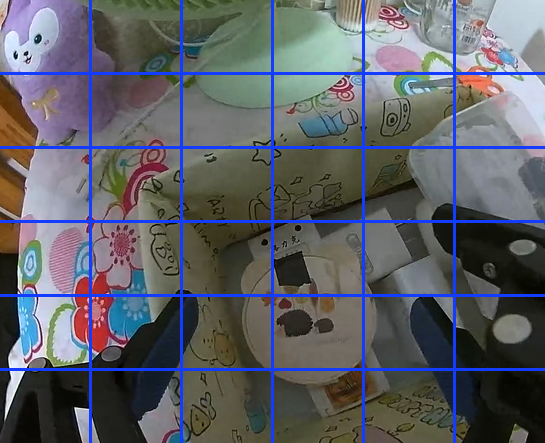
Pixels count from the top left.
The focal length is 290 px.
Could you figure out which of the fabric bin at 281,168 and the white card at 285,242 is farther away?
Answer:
the white card
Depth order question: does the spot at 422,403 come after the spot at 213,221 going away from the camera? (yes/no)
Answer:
no
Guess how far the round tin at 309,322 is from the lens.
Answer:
149mm
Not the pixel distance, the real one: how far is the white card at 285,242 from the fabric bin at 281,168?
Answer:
57mm
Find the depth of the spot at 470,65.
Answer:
254mm
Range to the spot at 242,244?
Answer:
197mm
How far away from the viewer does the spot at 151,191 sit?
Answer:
128mm
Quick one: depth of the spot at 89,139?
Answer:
286mm
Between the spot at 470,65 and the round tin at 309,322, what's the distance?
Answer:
341mm
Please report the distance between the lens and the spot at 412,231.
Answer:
189mm
